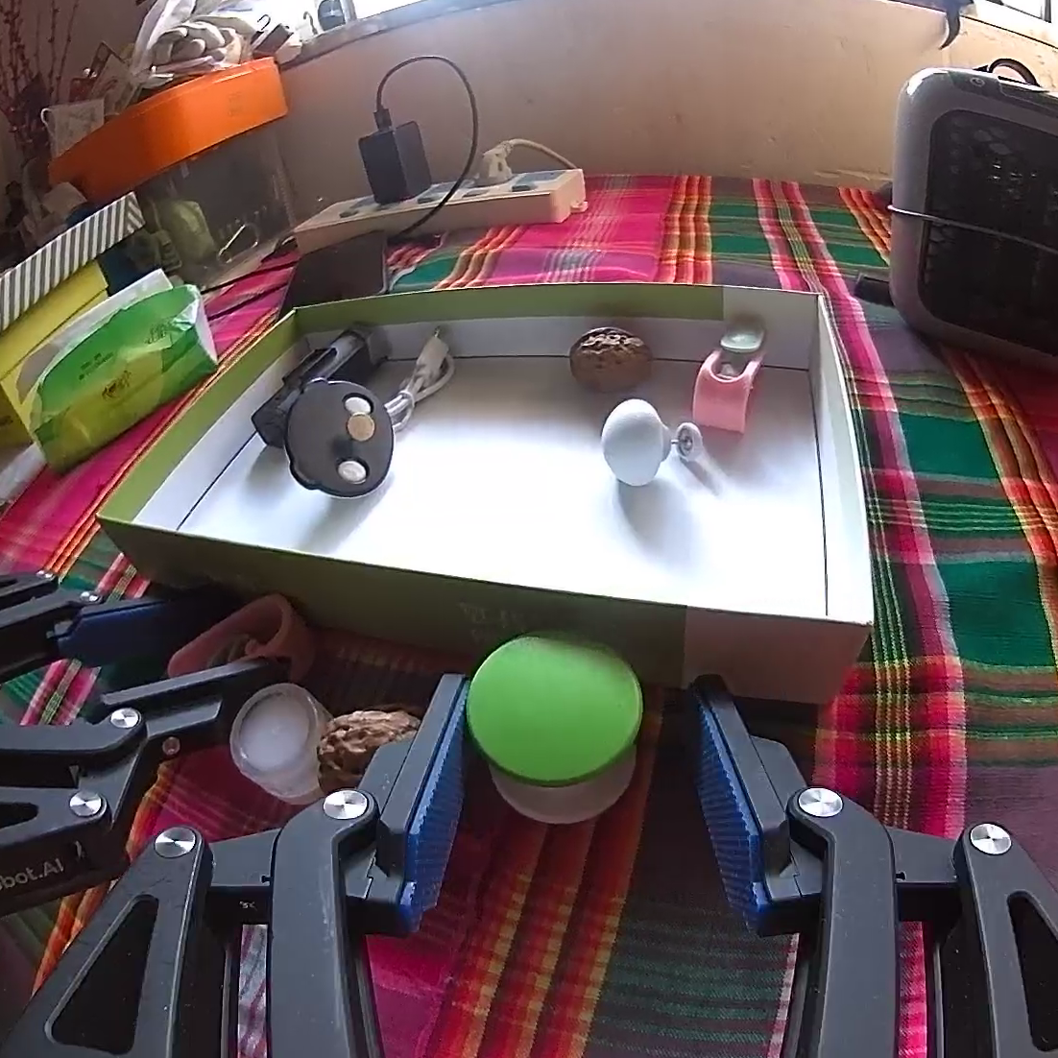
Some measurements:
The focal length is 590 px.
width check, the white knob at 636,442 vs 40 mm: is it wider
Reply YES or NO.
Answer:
NO
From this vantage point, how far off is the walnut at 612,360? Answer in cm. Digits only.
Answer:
20.2
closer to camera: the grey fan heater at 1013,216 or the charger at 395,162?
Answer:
grey fan heater
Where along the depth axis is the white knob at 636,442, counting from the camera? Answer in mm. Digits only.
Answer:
171
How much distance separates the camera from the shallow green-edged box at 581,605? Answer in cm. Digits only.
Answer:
11.8
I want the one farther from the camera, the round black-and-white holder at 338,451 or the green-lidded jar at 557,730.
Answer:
round black-and-white holder
